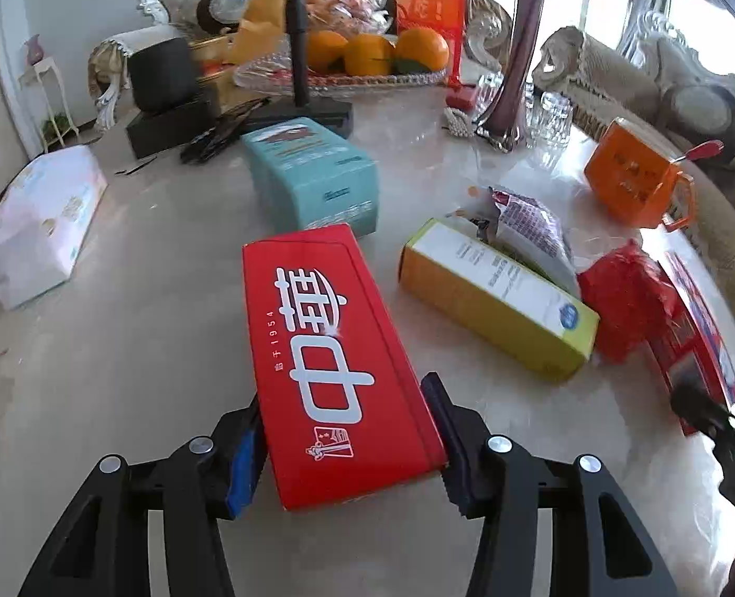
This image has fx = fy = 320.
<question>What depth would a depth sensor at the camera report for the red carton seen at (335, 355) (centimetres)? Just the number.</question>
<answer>9.2</answer>
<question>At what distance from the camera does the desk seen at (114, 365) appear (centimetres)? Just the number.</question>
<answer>12.5</answer>
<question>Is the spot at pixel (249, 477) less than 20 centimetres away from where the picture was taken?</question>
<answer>Yep</answer>
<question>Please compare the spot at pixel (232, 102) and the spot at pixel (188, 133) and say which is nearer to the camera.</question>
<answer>spot at pixel (188, 133)</answer>
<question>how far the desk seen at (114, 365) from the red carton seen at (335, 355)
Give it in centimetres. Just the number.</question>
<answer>12.5</answer>
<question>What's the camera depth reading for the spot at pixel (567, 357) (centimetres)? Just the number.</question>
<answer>11.5</answer>
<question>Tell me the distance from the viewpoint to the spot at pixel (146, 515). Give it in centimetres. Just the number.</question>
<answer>5.5</answer>
